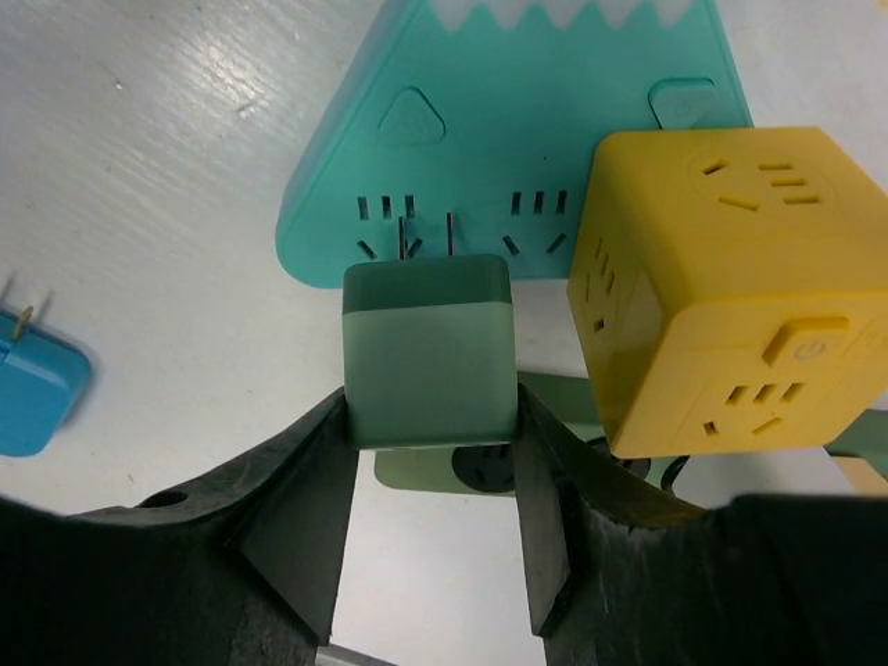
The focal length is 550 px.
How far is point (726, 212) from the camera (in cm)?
11.2
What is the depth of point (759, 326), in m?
0.102
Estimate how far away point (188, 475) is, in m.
0.252
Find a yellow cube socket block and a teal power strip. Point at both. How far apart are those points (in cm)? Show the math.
Yellow cube socket block: at (729, 287), depth ≈ 9.8 cm
Teal power strip: at (473, 110), depth ≈ 13.0 cm
Offset across the image ≈ 6.4 cm
Depth offset = 13.0 − 9.8 = 3.2 cm
Total distance = √(offset across the image² + depth offset²) = √(6.4² + 3.2²) = 7.2 cm
